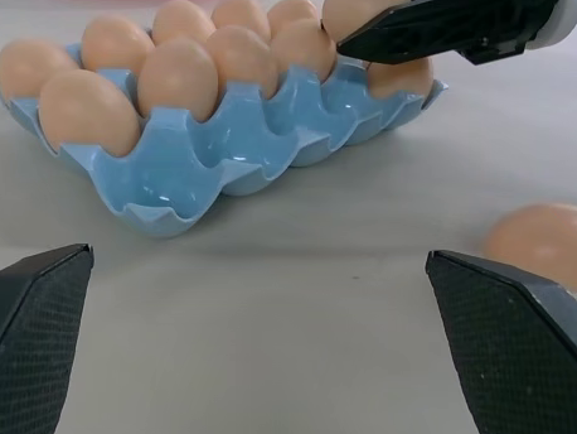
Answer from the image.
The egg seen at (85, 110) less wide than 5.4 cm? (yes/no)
Yes
